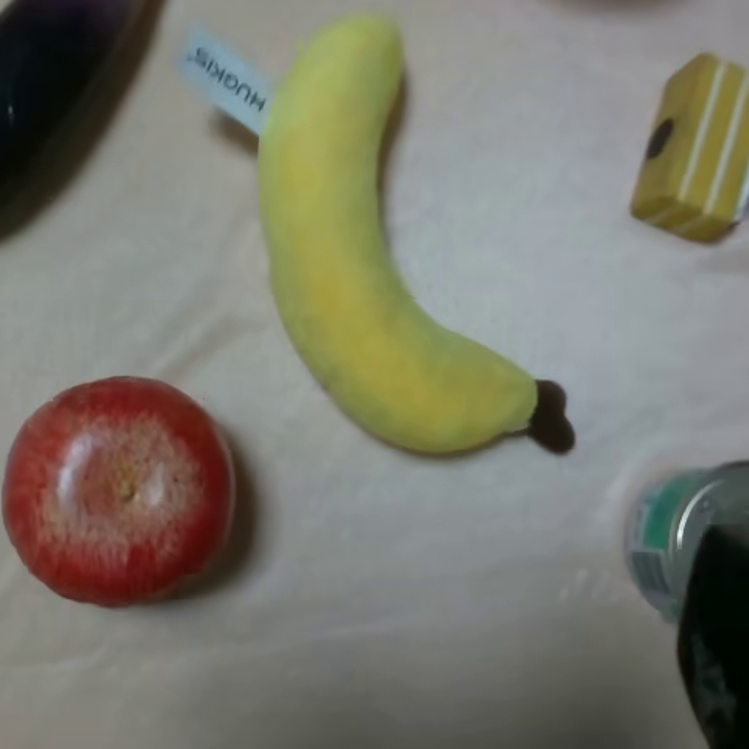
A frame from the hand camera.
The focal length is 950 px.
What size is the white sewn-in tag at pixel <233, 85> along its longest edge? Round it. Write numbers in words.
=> Four centimetres.
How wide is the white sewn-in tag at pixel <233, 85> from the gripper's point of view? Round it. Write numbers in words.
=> Two centimetres.
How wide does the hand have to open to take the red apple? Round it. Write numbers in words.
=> Seven centimetres.
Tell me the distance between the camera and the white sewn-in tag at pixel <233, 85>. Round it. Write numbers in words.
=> Thirty-four centimetres.
